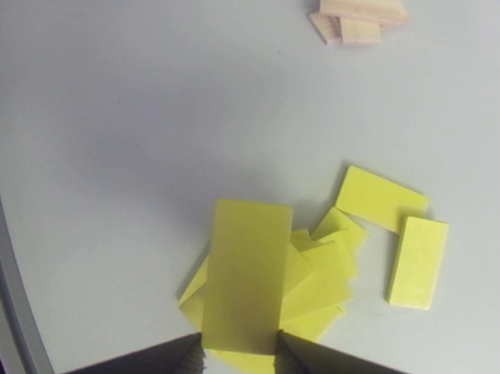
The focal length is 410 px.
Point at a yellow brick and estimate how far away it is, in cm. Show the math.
Position in the image: (246, 273)
Edges: (235, 351), (254, 202)
Span in pixels = sqrt((254 - 235)^2 + (351 - 202)^2) = 150 px
Physical span: about 4.8 cm
Distance = focal length * physical span / span in pixels = 410 * 4.8 / 150 = 13.1 cm
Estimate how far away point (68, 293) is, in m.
0.20
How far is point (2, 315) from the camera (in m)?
0.17
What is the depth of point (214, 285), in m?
0.13
